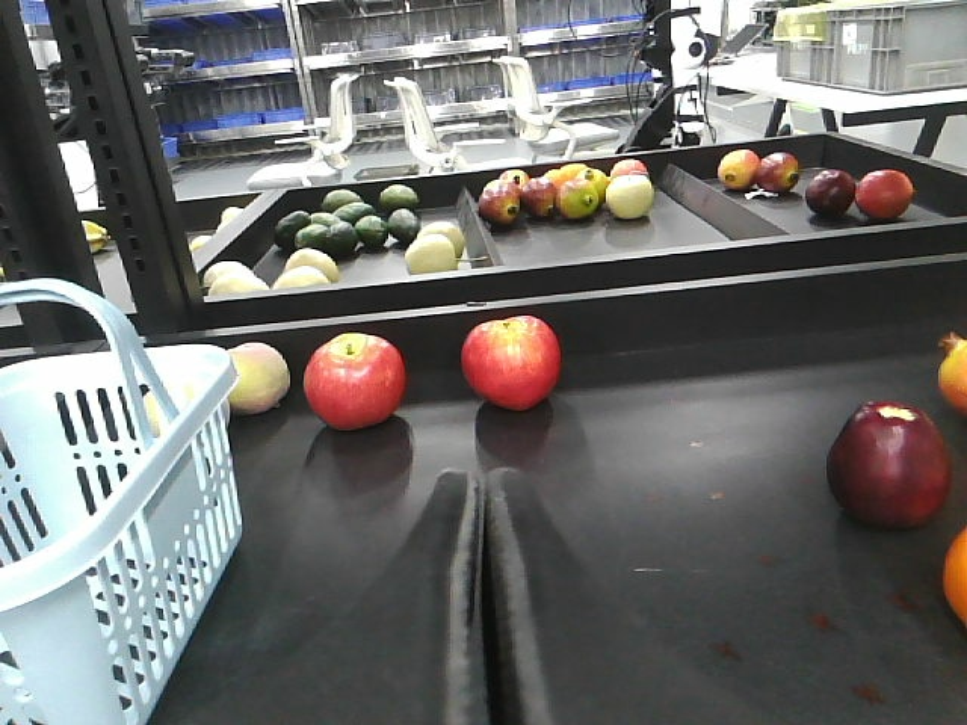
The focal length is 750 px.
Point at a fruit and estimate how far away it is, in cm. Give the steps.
Pixel: (887, 464)
Edges: (889, 402), (889, 527)
Size in the image = 527 − 402 = 125 px
Real size ≈ 8.4 cm
Distance from the camera = focal length × real size / size in the image = 750 × 8.4 / 125 = 50.4 cm
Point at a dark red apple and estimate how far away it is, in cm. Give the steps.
Pixel: (831, 192)
Edges: (831, 169), (831, 216)
Size in the image = 216 − 169 = 47 px
Real size ≈ 7.4 cm
Distance from the camera = focal length × real size / size in the image = 750 × 7.4 / 47 = 118.1 cm
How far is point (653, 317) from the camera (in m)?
0.831
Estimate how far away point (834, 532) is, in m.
0.526
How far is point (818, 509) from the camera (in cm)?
55.1
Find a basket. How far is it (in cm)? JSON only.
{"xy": [123, 520], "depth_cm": 37.8}
